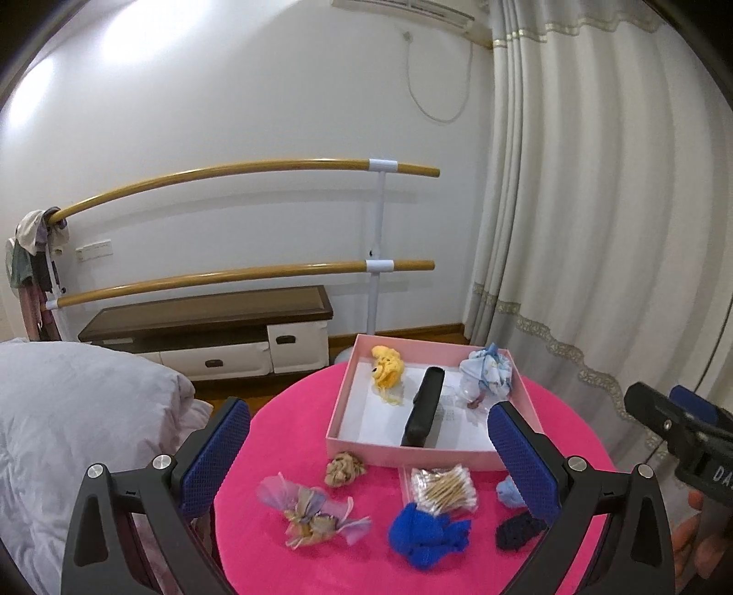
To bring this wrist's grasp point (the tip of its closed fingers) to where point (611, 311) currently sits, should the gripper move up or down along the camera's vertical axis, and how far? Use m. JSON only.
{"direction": "up", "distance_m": 0.068}

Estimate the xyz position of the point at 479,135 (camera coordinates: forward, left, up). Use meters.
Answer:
(1.369, -0.662, 1.108)

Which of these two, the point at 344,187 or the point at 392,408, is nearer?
the point at 392,408

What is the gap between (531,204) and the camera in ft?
3.880

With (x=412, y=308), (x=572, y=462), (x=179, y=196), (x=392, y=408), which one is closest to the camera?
(x=572, y=462)

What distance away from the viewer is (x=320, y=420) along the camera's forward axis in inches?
15.45

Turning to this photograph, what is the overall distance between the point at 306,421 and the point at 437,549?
251mm

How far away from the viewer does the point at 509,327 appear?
1482mm

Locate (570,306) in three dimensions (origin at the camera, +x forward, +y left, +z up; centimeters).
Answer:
(102.5, -87.2, 5.9)

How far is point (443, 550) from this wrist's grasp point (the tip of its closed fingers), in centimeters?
21.6

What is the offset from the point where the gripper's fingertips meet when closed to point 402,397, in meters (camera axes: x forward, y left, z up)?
(0.311, -0.054, -0.088)

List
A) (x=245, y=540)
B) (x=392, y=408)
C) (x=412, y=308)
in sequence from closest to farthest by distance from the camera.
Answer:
(x=245, y=540) → (x=392, y=408) → (x=412, y=308)

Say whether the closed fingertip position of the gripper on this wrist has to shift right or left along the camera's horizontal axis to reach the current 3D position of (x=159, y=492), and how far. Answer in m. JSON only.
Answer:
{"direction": "left", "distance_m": 0.055}

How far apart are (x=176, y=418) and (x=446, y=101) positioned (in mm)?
1832

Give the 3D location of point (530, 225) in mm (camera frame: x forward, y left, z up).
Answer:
(1230, -816, 475)

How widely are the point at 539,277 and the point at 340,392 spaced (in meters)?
1.204

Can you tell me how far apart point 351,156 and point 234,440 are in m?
1.476

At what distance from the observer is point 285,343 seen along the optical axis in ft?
4.282

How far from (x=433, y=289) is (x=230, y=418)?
1791mm

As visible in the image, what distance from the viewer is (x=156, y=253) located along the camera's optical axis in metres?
1.196

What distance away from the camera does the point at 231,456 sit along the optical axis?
8.7cm

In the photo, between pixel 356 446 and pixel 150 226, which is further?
pixel 150 226

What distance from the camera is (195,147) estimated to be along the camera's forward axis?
102.1 cm

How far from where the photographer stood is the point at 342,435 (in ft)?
1.202

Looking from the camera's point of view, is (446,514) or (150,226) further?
(150,226)

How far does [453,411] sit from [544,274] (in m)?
1.090

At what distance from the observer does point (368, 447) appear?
31.7 cm
